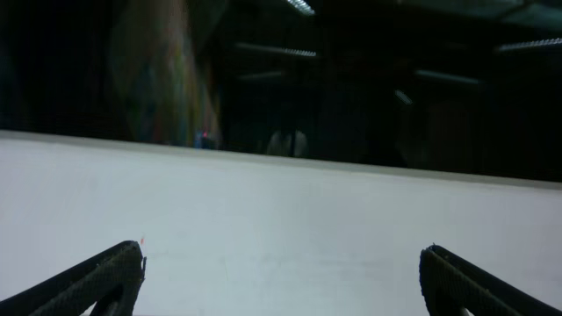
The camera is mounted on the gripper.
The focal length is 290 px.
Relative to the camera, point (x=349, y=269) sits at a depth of 0.674 meters.
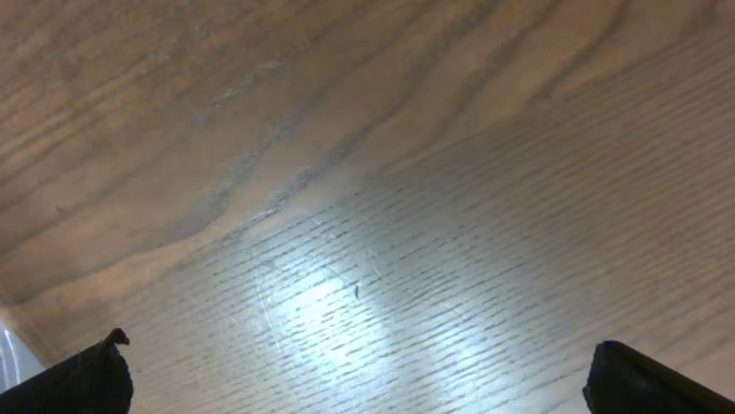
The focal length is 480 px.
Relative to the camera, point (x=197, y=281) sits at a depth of 0.237 meters.
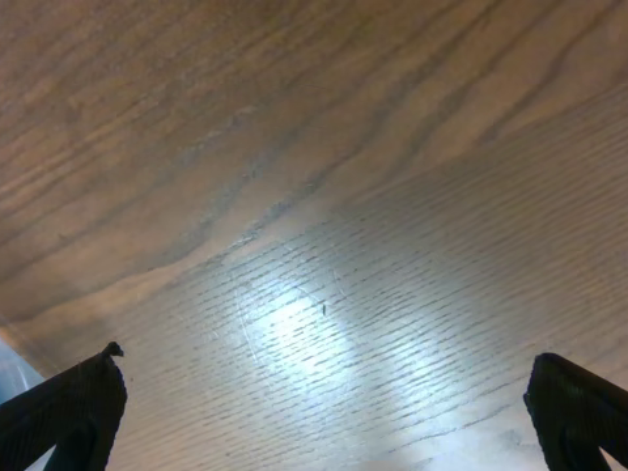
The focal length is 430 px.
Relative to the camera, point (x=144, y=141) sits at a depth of 0.210 meters.
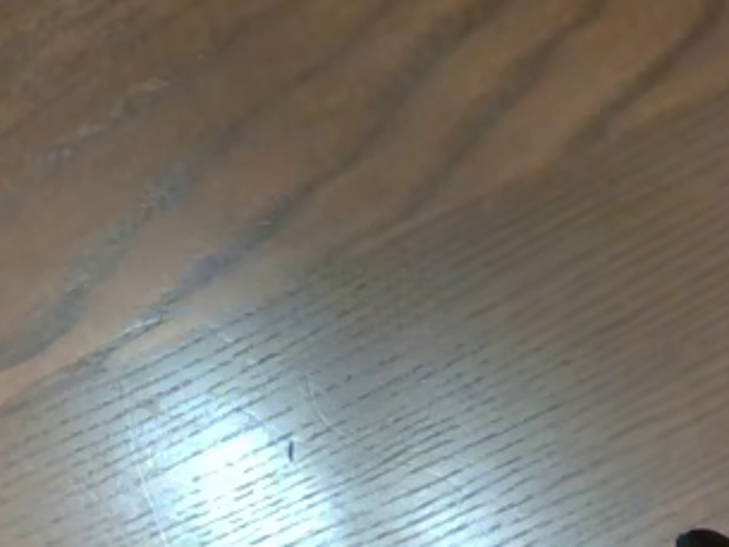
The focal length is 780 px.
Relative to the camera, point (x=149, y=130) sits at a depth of 0.204 meters.
